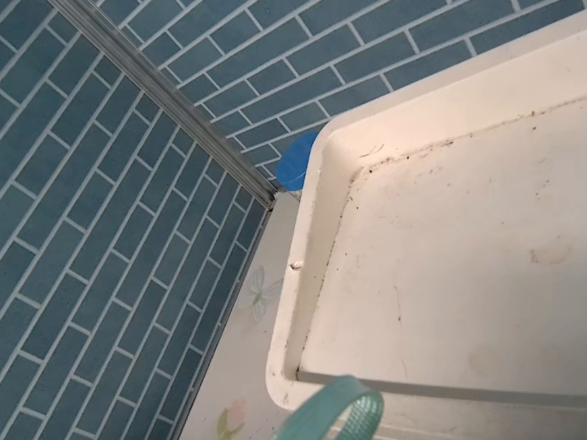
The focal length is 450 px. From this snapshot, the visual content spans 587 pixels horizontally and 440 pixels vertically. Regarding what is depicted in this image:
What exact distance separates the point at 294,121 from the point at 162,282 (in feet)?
1.172

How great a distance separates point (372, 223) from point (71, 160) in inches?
22.79

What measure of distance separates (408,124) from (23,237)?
0.585 meters

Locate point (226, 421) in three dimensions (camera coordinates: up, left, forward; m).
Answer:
(-0.280, 0.099, 0.652)

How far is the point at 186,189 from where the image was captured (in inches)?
34.22

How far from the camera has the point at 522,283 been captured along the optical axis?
0.728ft

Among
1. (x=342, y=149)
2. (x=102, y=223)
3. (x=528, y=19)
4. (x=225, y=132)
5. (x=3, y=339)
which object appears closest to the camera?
(x=342, y=149)

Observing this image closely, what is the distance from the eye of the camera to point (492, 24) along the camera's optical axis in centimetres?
57.1

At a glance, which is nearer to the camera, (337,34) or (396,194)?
(396,194)

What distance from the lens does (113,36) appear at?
78.7 cm

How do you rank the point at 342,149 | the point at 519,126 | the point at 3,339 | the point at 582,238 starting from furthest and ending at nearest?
the point at 3,339
the point at 342,149
the point at 519,126
the point at 582,238

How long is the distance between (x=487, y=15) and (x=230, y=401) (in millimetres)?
596

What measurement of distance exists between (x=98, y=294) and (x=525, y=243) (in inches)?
26.07

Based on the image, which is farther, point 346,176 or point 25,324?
point 25,324

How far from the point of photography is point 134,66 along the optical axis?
810mm

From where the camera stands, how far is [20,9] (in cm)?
70.8

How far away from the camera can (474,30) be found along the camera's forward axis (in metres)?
0.587

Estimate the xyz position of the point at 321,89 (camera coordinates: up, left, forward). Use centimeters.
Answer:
(19.1, -4.8, 75.2)

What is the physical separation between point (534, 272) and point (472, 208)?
0.060m

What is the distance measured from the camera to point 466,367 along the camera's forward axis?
21.2 centimetres

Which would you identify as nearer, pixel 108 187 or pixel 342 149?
pixel 342 149

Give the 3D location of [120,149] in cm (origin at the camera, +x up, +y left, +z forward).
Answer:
(10.7, 29.1, 78.8)

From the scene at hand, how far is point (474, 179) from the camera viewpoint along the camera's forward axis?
28.5 cm
